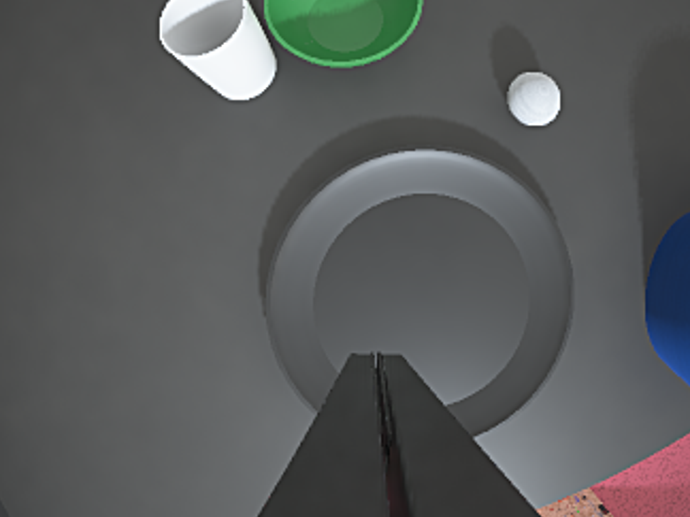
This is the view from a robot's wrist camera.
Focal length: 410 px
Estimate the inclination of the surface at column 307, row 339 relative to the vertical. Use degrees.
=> 71
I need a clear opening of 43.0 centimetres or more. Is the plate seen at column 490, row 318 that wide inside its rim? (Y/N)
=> N
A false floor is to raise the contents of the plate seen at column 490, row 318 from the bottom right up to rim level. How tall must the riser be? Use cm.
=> 1.3
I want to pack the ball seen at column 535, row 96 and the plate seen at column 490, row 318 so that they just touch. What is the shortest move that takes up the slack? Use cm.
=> 3.8
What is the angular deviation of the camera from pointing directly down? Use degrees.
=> 5
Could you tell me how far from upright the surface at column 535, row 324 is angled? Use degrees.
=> 71
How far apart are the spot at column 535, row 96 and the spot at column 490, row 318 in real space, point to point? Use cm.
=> 16.1
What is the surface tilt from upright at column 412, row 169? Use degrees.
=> 66
